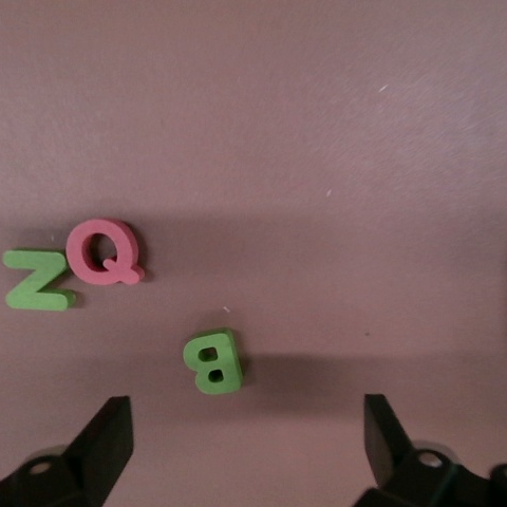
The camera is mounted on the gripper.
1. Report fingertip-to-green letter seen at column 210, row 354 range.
about 5.1 cm
